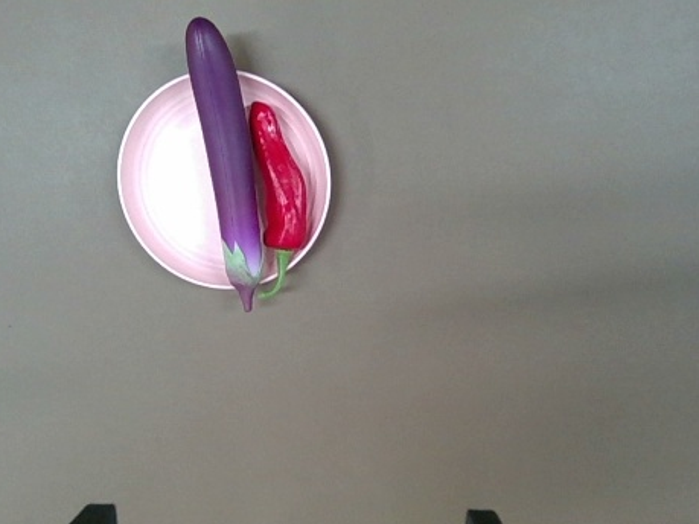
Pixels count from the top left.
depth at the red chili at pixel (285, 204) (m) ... 0.529
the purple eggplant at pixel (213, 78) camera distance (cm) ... 48.5
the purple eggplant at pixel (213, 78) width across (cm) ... 3.7
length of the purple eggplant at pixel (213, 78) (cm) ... 22.9
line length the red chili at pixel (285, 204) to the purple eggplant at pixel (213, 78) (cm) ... 12.0
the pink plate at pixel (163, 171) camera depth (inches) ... 22.1
